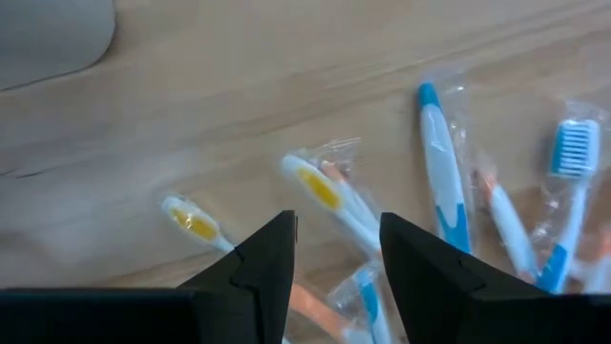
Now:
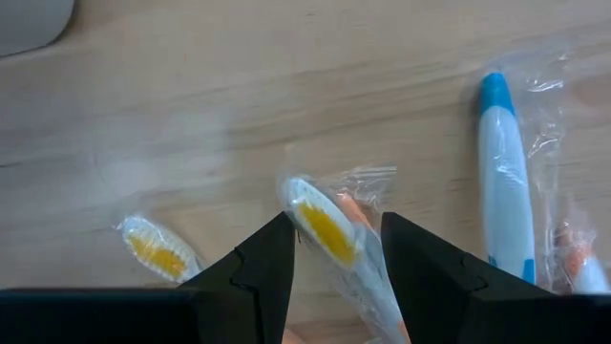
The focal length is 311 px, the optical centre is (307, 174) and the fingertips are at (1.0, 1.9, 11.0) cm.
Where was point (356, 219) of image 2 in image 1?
[337, 178]
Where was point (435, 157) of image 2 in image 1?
[390, 128]
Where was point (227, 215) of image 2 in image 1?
[240, 189]
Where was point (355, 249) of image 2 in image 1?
[339, 200]
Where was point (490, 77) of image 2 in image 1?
[424, 85]
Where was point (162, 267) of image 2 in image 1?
[199, 233]
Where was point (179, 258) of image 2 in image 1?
[209, 227]
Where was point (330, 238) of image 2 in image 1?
[323, 192]
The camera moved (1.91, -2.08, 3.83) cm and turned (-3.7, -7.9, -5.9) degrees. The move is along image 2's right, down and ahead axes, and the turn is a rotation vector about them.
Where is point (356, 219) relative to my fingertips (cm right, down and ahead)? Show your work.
In image 1: (337, 178)
Lens distortion: small
Without the rotation = (337, 178) rotated by (3.7, 7.9, 5.9) degrees = (382, 163)
Disparity in y = 163 − 219 = -56 px
Pixels from centre = 163 − 174 = -11 px
Depth = (focal length × move down − pixels from centre × move ahead) ÷ disparity = (311 × (-2.08) − (-11) × 3.83) ÷ (-56) = (-646.88 − (-42.13)) ÷ (-56) = -604.75 ÷ (-56) = 10.8 cm
Right of the camera = (x − centre x) × depth ÷ focal length = (356 − 307) × 10.8 ÷ 311 = 1.7 cm
Down from the camera = (y − centre y) × depth ÷ focal length = (219 − 174) × 10.8 ÷ 311 = 1.6 cm
Offset = (right, down, depth) − fingertips = (1.7, 1.6, 10.8) − (1.0, 1.9, 11.0) = (0.7, -0.3, -0.2) cm
Is that point where the fingertips would close? yes
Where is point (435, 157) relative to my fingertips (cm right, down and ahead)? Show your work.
In image 1: (390, 128)
Lens distortion: small
Without the rotation = (390, 128) rotated by (3.7, 7.9, 5.9) degrees = (445, 116)
Disparity in y = 116 − 157 = -41 px
Pixels from centre = 116 − 174 = -58 px
Depth = (focal length × move down − pixels from centre × move ahead) ÷ disparity = (311 × (-2.08) − (-58) × 3.83) ÷ (-41) = (-646.88 − (-222.14)) ÷ (-41) = -424.74 ÷ (-41) = 10.4 cm
Right of the camera = (x − centre x) × depth ÷ focal length = (435 − 307) × 10.4 ÷ 311 = 4.3 cm
Down from the camera = (y − centre y) × depth ÷ focal length = (157 − 174) × 10.4 ÷ 311 = -0.6 cm
Offset = (right, down, depth) − fingertips = (4.3, -0.6, 10.4) − (1.0, 1.9, 11.0) = (3.3, -2.5, -0.6) cm
Is that point where the fingertips would close? no
